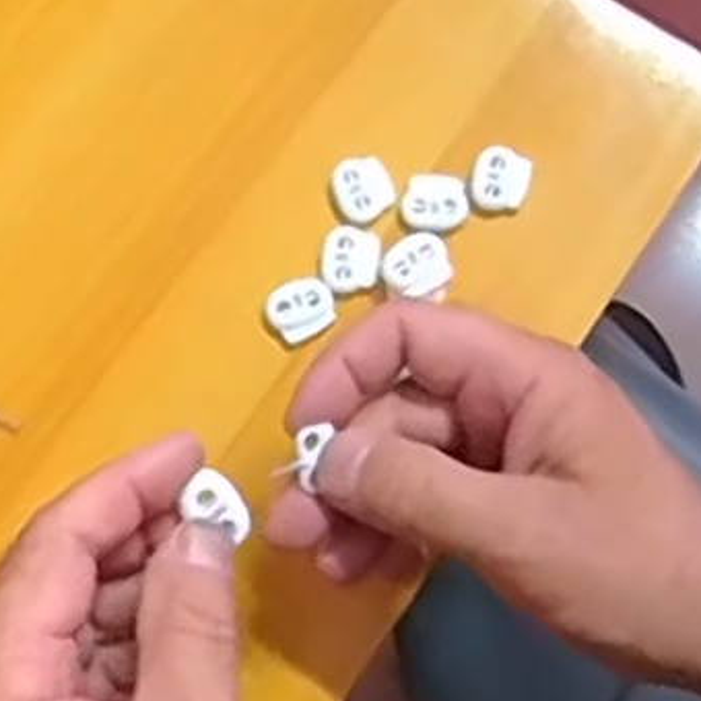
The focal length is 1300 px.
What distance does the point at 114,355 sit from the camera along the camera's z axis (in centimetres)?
43.7

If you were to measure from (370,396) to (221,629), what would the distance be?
0.080m

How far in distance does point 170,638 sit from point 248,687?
0.109m

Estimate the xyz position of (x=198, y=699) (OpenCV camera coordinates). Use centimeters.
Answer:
(-3.4, 7.8, 30.6)

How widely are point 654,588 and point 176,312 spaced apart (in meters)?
0.187

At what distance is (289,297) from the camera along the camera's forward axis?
433 millimetres

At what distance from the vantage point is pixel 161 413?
432 mm

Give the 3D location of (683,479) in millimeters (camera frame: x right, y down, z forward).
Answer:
(88, 33, 347)

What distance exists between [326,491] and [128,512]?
0.189 ft

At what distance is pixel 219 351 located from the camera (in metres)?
0.435

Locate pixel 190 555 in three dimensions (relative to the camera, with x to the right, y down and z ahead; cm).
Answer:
(-3.9, 5.0, 32.9)

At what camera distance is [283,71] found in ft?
1.484

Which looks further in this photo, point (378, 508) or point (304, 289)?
point (304, 289)

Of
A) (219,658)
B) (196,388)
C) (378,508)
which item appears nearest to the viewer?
(219,658)

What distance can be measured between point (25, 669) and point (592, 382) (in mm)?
161

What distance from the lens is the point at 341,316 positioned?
17.00 inches

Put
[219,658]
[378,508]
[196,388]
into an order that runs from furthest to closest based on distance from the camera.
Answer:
1. [196,388]
2. [378,508]
3. [219,658]

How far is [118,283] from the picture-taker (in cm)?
44.1

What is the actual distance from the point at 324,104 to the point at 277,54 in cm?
2.5

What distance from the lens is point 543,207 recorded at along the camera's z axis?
0.476 m

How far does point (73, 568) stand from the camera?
312 mm

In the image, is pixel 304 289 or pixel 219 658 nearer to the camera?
pixel 219 658
